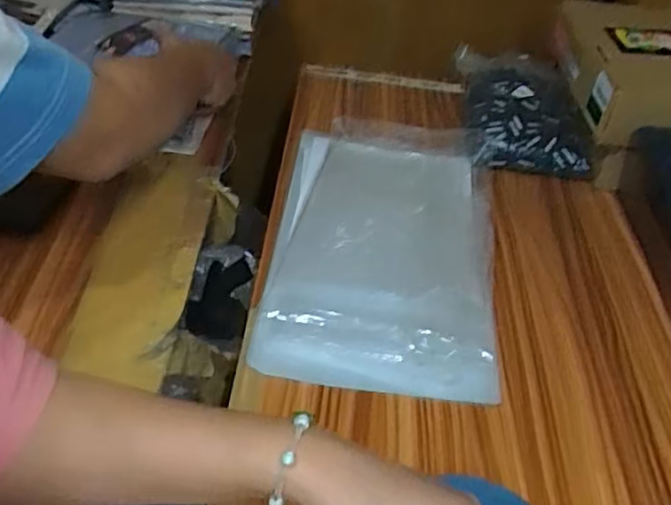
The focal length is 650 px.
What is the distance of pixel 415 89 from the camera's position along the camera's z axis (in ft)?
3.303

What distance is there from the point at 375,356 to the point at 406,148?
0.344 meters

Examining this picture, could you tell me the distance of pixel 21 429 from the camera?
0.321 m

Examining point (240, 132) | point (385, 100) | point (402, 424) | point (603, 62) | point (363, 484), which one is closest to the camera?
point (363, 484)

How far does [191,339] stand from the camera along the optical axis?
63.1cm

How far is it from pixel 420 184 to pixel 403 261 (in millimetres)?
155

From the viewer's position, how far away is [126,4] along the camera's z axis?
989mm

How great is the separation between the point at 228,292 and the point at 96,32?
43.6 centimetres

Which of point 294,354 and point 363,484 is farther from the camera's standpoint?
point 294,354

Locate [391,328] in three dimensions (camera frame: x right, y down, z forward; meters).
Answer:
(0.054, 0.072, 0.620)

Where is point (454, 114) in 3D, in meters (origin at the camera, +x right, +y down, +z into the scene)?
(0.185, -0.214, 1.011)

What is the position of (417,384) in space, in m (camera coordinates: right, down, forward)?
(0.075, 0.120, 0.593)

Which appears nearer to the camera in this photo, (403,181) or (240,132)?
(403,181)

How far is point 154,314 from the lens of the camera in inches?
24.47

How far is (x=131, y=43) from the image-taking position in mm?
852

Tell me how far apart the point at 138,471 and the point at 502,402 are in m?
0.361

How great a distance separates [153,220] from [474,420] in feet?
1.382

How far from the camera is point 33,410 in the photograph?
326 mm

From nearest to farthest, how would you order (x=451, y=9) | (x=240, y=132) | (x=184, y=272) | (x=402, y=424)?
(x=402, y=424)
(x=184, y=272)
(x=240, y=132)
(x=451, y=9)

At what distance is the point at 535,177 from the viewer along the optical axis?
84.4cm

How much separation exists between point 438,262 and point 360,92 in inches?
16.31

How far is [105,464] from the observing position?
33.2 centimetres

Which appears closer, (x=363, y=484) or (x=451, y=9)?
(x=363, y=484)
